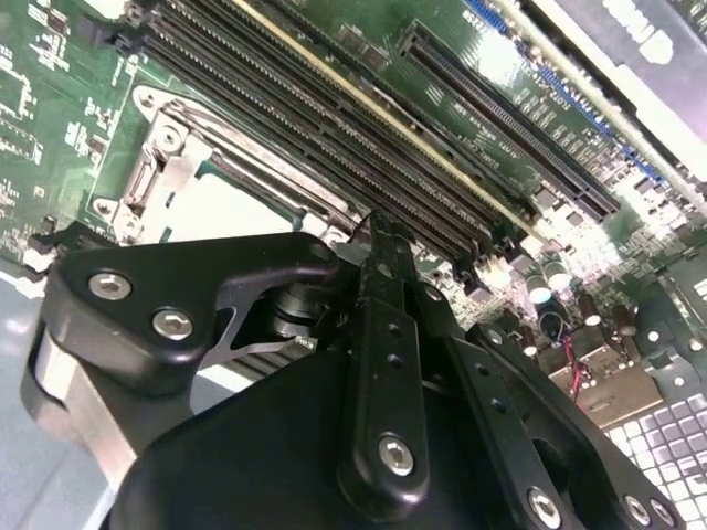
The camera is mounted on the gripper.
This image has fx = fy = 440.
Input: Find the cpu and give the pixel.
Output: x=220, y=204
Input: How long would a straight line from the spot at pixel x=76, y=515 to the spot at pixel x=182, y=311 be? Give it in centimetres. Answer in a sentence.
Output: The distance separating the spot at pixel x=76, y=515 and the spot at pixel x=182, y=311 is roughly 15.1 centimetres.
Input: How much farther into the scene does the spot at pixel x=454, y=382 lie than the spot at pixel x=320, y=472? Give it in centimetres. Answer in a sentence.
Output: The spot at pixel x=454, y=382 sits deeper in the scene than the spot at pixel x=320, y=472, by 2.6 centimetres.
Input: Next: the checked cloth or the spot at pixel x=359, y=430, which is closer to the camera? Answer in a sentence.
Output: I'd need a view that shows the checked cloth, and this one doesn't.
